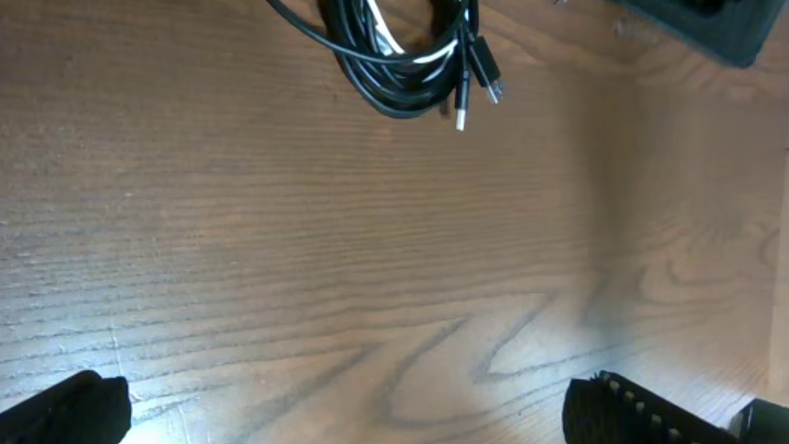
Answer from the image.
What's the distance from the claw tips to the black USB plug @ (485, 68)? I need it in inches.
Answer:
Approx. 10.1 in.
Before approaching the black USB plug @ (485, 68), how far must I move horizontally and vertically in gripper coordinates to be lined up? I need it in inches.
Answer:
3.3 in to the right, 1.1 in up.
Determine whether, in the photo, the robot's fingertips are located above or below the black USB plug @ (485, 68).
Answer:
Below.
